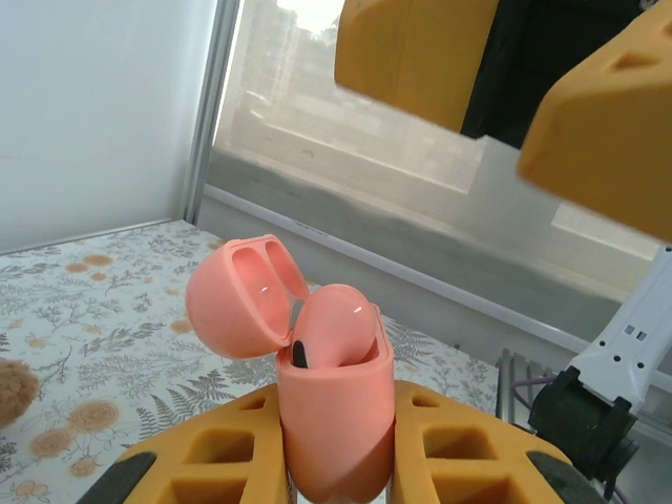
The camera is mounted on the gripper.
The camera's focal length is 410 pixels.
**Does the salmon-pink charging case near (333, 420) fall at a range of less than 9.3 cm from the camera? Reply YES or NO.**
YES

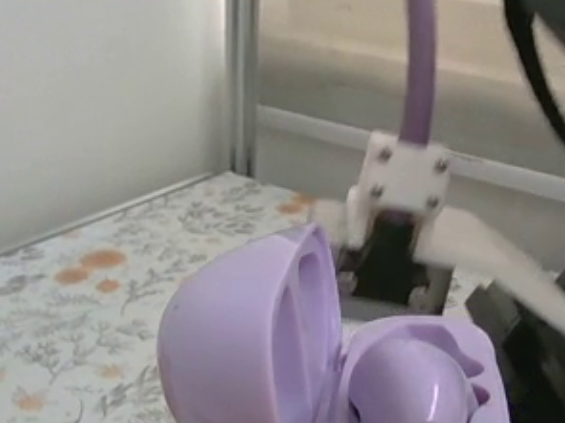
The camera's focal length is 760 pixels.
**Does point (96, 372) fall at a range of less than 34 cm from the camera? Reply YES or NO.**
NO

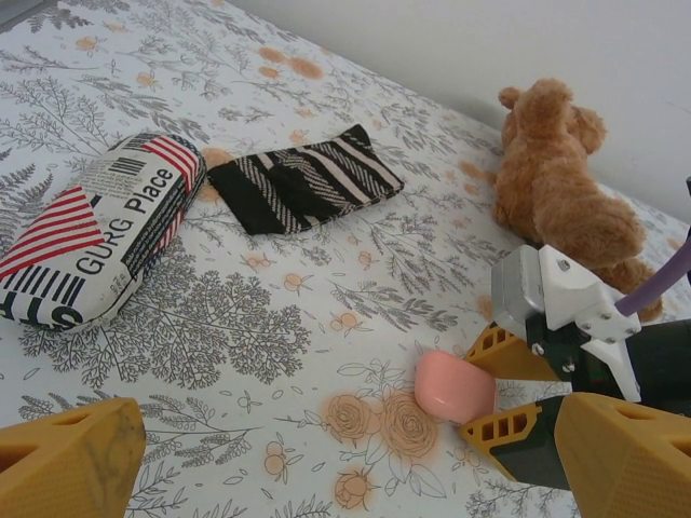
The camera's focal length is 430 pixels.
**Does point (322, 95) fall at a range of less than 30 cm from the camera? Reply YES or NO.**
NO

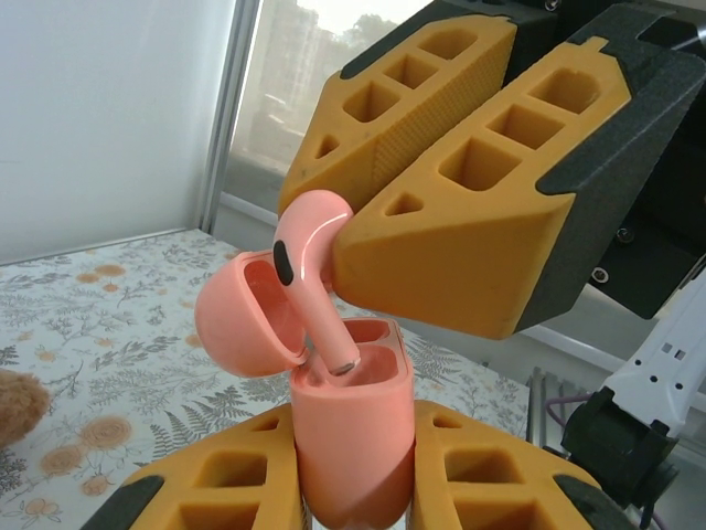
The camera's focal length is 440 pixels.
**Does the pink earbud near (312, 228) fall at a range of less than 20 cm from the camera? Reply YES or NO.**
YES

